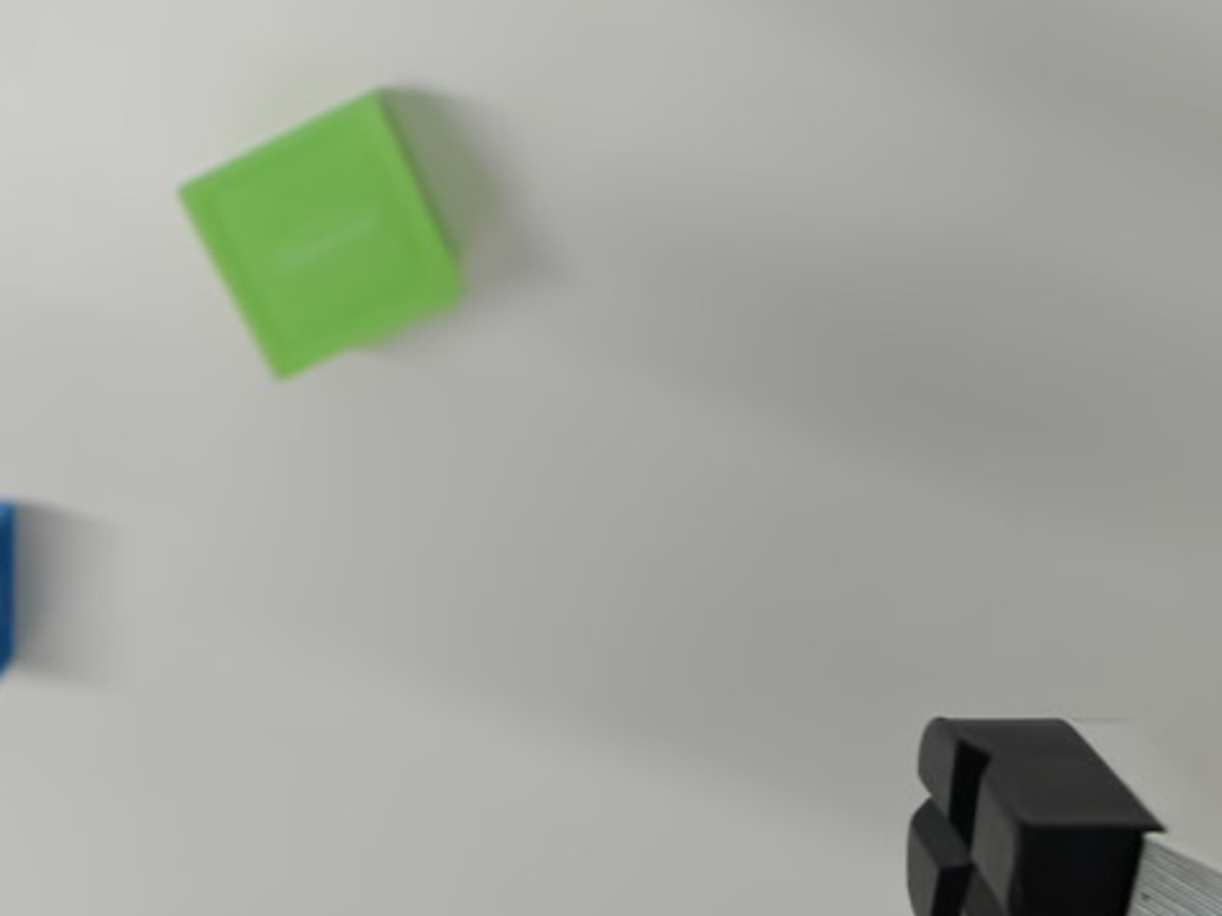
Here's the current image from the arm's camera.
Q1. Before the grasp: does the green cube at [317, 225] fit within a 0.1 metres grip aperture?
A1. yes

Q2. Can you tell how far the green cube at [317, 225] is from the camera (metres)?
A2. around 0.322 metres

